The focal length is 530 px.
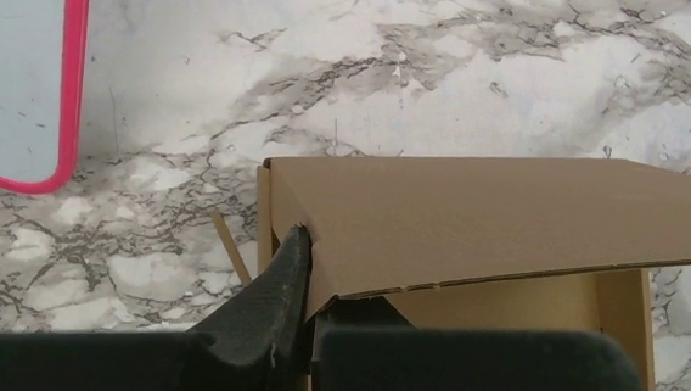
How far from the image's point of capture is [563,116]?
0.31 metres

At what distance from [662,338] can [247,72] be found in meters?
0.29

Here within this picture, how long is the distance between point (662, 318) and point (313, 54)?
0.849ft

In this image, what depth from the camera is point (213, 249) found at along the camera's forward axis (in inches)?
10.28

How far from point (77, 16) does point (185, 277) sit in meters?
0.14

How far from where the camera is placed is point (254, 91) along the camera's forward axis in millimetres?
270

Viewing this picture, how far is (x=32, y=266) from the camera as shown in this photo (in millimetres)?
242

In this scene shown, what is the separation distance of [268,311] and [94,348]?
0.06 meters

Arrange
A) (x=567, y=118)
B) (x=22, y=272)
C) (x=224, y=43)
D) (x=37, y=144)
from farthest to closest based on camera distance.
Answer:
(x=567, y=118)
(x=224, y=43)
(x=22, y=272)
(x=37, y=144)

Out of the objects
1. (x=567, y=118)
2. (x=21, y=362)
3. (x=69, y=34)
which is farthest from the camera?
(x=567, y=118)

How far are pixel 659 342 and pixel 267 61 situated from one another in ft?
0.92

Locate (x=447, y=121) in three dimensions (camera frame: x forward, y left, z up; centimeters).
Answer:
(29.4, -5.7, 4.2)

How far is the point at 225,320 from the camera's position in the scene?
0.08 metres

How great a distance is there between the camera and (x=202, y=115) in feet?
0.86

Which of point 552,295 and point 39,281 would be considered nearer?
point 39,281

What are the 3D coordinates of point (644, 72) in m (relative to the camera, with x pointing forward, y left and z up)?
(0.326, -0.188, 0.077)

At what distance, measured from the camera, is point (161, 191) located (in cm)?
25.7

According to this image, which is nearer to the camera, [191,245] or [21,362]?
[21,362]

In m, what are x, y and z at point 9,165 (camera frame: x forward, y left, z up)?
(0.207, 0.134, 0.012)

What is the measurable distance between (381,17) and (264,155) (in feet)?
0.33

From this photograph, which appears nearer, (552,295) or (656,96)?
(552,295)

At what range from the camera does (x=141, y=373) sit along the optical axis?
33 mm

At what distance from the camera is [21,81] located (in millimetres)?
180
